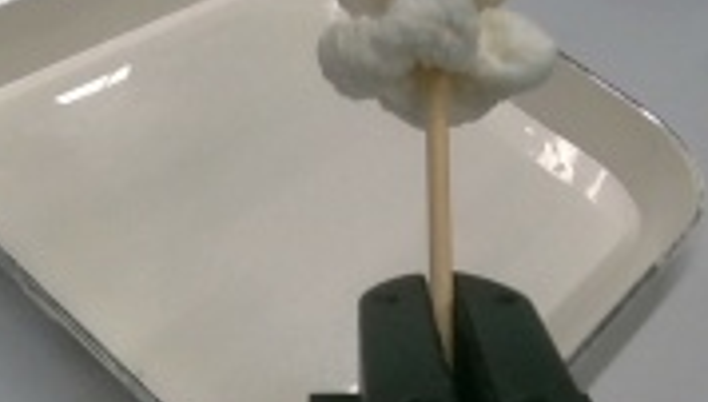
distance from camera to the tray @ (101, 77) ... 21.9 cm.
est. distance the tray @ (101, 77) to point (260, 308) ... 7.9 cm.
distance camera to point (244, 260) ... 18.9 cm.
